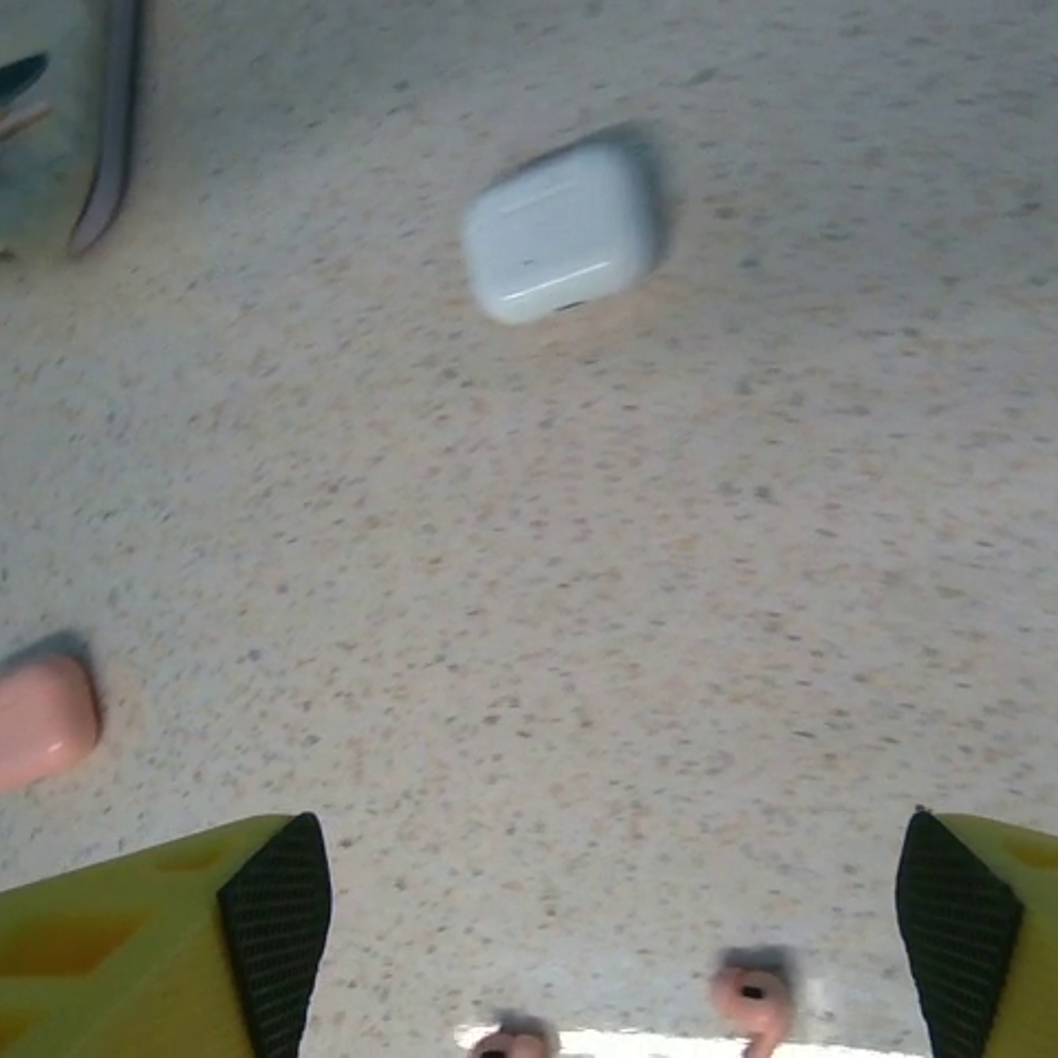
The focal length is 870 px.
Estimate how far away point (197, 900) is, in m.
0.07
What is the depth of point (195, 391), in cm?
32.5
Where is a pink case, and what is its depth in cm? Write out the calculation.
Position in the image: (29, 726)
Edges: (9, 672), (49, 775)
Apparent size = √((49 − 9)² + (775 − 672)²) = 110 px
Real size ≈ 4.2 cm
Distance = focal length × real size ÷ apparent size = 870 × 4.2 ÷ 110 = 33.2 cm
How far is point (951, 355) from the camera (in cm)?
23.1
